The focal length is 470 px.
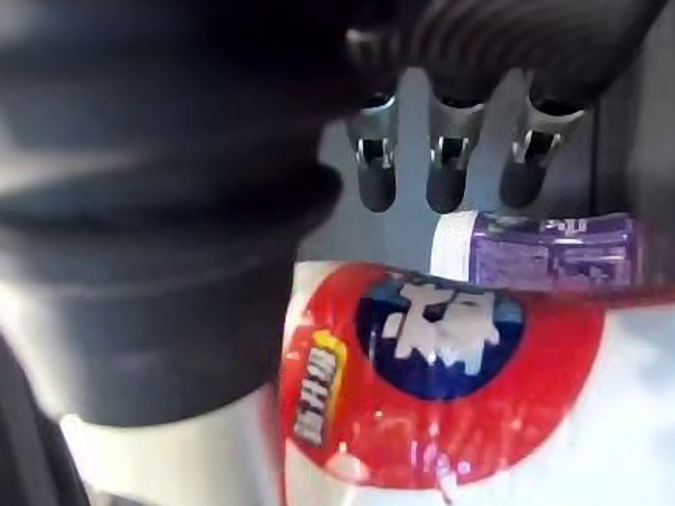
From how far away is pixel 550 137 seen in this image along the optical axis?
12.9cm

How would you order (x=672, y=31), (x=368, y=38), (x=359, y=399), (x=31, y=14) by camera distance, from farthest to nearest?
(x=672, y=31) > (x=359, y=399) > (x=368, y=38) > (x=31, y=14)

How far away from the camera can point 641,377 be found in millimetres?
81

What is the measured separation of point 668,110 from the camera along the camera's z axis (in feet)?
0.443

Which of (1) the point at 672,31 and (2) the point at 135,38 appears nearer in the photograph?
(2) the point at 135,38

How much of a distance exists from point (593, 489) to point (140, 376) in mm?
78

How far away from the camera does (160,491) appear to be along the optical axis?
0.242 feet

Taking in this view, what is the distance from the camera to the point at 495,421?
0.086 metres

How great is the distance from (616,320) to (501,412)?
0.096 feet

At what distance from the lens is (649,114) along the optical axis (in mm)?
149

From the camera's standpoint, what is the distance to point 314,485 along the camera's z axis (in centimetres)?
9.9

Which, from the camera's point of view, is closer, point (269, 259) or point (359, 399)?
point (269, 259)

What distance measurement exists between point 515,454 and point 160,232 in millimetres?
72

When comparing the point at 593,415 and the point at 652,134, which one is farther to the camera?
the point at 652,134

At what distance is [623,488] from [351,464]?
0.051 meters

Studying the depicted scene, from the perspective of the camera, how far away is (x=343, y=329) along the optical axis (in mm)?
103

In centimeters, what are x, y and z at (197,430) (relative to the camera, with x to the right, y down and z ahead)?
(-2.1, 2.7, 7.2)

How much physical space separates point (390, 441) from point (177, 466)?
0.040 m

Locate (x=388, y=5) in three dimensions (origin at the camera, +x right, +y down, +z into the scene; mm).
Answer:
(7, -32, 63)

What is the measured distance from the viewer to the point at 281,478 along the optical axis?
9.4 centimetres

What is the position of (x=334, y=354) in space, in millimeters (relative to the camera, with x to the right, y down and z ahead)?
(-1, 22, 101)

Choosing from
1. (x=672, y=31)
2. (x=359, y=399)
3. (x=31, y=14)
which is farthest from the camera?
(x=672, y=31)
